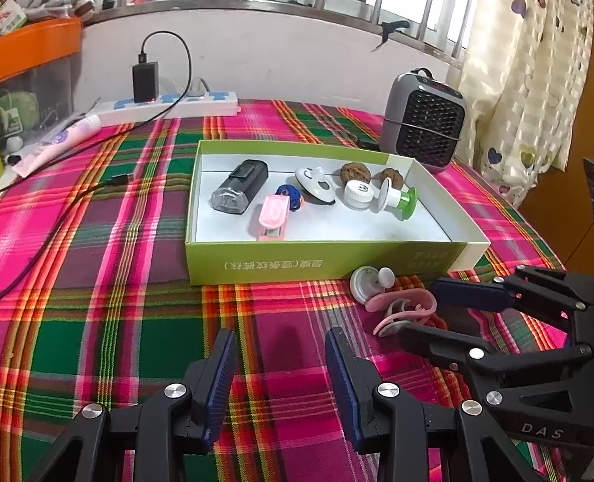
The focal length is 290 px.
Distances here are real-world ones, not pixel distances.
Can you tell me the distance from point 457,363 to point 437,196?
0.207 m

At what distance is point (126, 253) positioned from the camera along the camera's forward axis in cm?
17.5

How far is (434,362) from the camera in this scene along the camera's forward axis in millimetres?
120

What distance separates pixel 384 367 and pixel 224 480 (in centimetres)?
10.5

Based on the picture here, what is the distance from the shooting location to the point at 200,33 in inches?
17.25

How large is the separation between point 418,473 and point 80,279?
0.206 m

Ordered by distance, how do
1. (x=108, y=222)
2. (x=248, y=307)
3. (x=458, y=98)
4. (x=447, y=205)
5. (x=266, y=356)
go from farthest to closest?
(x=458, y=98)
(x=447, y=205)
(x=108, y=222)
(x=248, y=307)
(x=266, y=356)

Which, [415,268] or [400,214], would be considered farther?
[400,214]

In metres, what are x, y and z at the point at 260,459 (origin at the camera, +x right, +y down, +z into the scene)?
(-0.015, 0.098, 0.100)

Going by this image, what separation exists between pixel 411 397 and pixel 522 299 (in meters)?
0.129

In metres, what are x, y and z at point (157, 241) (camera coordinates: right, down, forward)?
(-0.100, -0.001, 0.188)

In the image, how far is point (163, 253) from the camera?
0.181 meters

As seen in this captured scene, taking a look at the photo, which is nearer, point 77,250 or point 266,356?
point 266,356

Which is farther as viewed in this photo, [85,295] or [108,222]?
[108,222]

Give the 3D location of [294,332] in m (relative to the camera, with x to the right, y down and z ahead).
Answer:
(-0.001, 0.052, 0.155)

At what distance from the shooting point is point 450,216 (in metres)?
0.255

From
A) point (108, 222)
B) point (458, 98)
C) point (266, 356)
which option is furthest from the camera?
point (458, 98)

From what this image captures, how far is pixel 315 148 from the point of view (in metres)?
0.274

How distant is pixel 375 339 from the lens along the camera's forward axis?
16.1 cm

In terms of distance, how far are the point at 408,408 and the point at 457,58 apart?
868 mm

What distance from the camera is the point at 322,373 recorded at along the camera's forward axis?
13.9 cm

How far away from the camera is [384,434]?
0.202 feet

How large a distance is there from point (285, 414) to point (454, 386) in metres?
0.107
